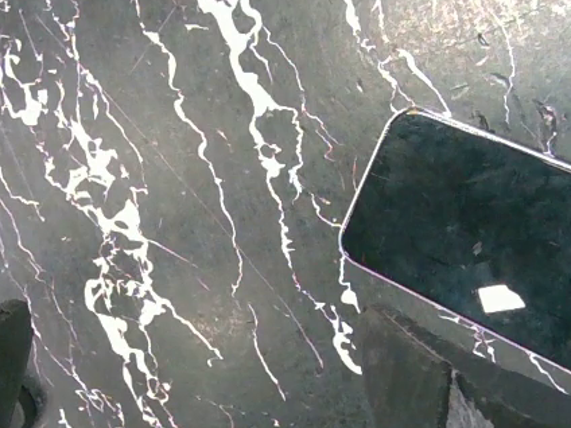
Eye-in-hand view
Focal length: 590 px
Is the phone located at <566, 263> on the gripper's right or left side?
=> right
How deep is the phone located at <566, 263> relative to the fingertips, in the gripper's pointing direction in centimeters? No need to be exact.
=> 5 centimeters
